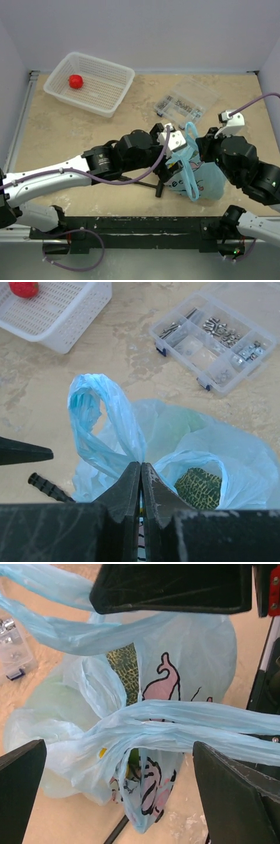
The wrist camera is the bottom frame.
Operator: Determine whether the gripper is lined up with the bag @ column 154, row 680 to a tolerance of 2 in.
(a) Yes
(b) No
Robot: a
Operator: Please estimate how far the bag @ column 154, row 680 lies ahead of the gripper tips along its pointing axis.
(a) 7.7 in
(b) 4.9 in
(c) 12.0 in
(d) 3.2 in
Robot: d
